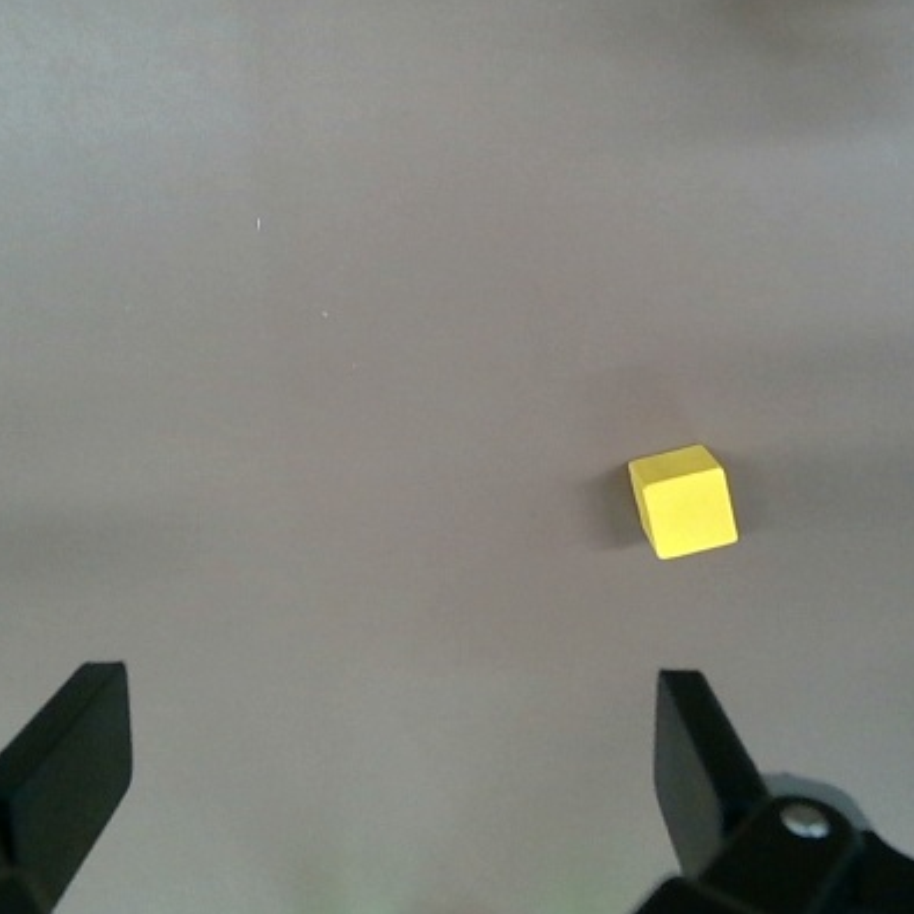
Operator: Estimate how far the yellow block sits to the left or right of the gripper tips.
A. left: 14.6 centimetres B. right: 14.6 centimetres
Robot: B
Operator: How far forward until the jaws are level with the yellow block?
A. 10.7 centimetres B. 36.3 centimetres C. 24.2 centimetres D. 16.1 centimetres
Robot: B
